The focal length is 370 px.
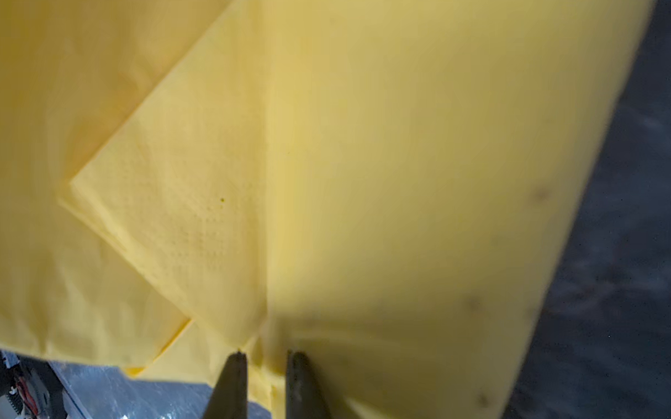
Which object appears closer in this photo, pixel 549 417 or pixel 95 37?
pixel 95 37

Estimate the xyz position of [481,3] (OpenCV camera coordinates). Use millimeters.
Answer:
(20, -28, 55)

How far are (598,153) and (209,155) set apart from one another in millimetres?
66

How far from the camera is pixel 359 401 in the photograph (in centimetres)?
9.3

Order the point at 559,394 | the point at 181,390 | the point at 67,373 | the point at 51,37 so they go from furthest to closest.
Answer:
the point at 67,373 → the point at 181,390 → the point at 559,394 → the point at 51,37

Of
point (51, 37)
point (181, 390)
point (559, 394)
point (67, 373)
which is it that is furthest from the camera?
point (67, 373)

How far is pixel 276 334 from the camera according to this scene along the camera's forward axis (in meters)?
0.099

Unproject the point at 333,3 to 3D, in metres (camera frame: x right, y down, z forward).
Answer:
(0.000, -0.033, 0.061)

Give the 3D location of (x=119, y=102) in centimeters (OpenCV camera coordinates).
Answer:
(-4.3, -2.0, 6.6)

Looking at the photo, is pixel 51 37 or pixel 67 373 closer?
pixel 51 37

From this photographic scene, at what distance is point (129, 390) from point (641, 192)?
0.734ft

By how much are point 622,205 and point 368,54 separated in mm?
43

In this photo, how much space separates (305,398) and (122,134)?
0.204ft

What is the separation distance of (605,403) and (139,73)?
9.8 cm

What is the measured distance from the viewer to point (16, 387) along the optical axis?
31.5 cm

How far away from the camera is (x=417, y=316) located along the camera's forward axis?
3.23 inches

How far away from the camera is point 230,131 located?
7.4cm

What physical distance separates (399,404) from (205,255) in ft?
0.174

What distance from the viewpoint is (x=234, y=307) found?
98 mm

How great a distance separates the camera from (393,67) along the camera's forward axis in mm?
61

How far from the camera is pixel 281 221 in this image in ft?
0.282

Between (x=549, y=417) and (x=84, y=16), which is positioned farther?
(x=549, y=417)

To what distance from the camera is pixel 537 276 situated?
0.072 metres
